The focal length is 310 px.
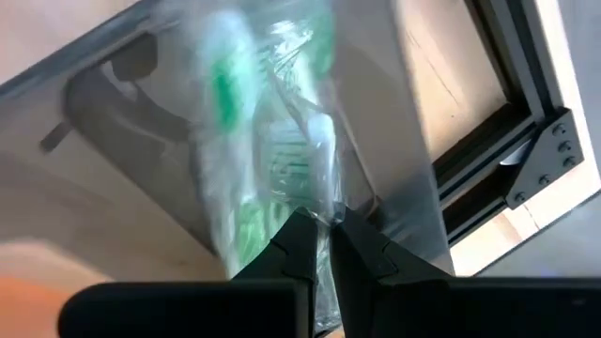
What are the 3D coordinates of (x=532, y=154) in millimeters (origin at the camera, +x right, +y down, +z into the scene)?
(159, -8, 206)

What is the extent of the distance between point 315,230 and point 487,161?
0.178m

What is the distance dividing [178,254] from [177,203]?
46 millimetres

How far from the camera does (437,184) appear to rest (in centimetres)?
22.1

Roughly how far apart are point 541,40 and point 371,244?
0.540 ft

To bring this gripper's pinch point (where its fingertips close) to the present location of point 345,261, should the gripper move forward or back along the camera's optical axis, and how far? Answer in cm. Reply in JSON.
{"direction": "back", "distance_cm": 3.0}

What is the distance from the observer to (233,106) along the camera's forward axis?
14.9 centimetres

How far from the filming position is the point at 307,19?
0.146 m

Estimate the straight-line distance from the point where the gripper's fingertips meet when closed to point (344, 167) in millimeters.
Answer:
98

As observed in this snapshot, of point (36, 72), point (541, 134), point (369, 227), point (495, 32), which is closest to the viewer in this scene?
point (369, 227)

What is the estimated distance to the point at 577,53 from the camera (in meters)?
0.194

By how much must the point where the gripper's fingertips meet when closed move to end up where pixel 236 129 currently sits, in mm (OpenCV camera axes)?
(-42, -37, 43)

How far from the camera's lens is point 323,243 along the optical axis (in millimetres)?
99

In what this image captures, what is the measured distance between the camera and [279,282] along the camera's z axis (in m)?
0.036

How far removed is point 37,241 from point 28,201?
3.1 centimetres

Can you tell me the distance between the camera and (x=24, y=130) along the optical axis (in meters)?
0.143

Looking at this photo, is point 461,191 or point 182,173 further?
point 461,191

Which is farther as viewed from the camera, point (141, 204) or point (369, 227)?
point (141, 204)

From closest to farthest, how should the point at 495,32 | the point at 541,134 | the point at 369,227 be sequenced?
1. the point at 369,227
2. the point at 495,32
3. the point at 541,134

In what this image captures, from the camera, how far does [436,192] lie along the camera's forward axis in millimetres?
223

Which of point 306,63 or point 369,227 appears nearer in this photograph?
point 369,227

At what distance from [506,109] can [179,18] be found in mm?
203

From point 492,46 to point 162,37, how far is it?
0.178 metres

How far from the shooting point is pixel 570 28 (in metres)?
0.183

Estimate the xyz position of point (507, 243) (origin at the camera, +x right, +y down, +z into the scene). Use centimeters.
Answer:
(21.5, 7.9, 31.2)

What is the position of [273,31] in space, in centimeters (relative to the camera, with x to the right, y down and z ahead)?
(-1.2, -6.3, 14.2)

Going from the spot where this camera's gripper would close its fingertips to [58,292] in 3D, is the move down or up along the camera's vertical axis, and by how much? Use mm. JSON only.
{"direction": "down", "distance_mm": 66}
